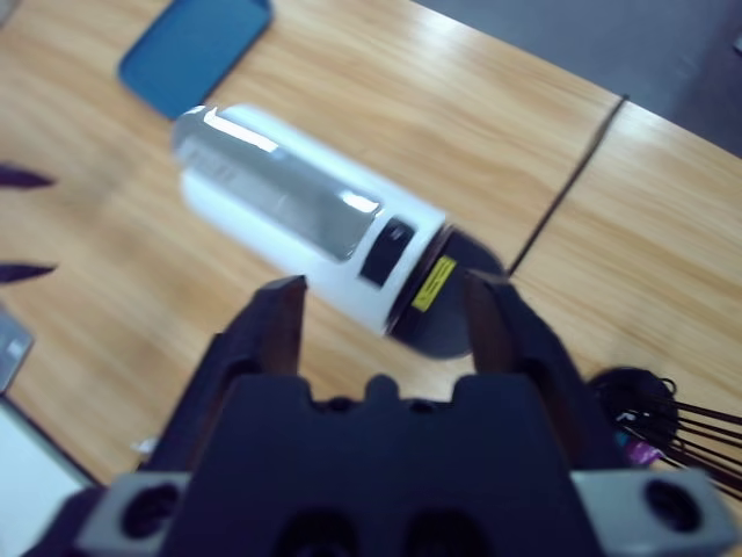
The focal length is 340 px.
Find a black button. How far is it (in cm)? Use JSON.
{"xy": [398, 232], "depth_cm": 22.8}
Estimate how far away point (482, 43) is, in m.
0.469
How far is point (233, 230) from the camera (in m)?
0.271
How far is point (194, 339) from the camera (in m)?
0.465
